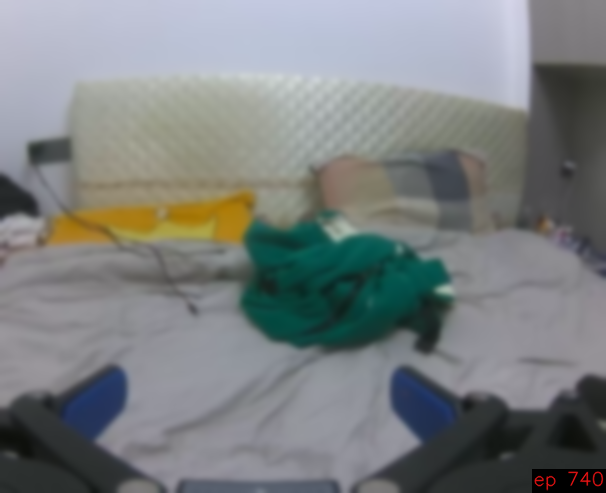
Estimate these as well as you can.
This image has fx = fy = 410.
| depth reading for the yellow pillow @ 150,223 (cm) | 121 |
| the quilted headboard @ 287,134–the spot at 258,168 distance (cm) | 16 |
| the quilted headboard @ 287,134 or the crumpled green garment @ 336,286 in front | crumpled green garment |
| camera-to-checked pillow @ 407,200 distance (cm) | 143 |
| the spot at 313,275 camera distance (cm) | 74 |
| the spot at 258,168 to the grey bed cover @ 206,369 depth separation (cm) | 84 |
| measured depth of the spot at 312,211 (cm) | 155 |
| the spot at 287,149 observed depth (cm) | 147 |
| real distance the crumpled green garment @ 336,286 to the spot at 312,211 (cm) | 84 |
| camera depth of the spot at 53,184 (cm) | 135 |
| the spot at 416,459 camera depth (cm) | 7 |
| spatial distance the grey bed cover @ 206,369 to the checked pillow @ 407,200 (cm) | 103 |
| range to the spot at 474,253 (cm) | 121 |
